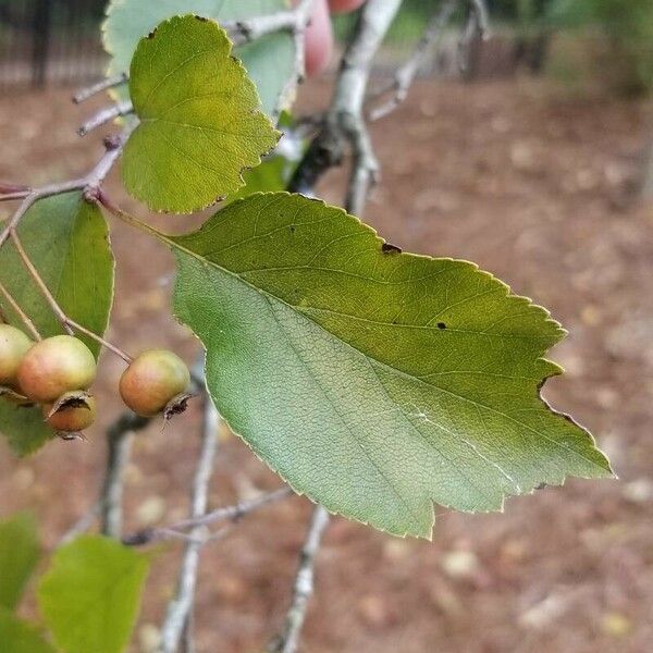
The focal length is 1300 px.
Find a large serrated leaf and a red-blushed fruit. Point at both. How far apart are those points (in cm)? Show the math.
Large serrated leaf: pixel (373, 366), depth ≈ 16.1 cm
Red-blushed fruit: pixel (56, 368), depth ≈ 15.1 cm
Difference in the image plane ≈ 3.7 cm
Depth difference = 16.1 - 15.1 = 1.0 cm
Straight-line distance = √(difference in the image plane² + depth difference²) = √(3.7² + 1.0²) = 3.8 cm
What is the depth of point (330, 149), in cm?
22.1
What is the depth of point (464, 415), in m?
0.160
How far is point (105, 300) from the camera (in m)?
0.172
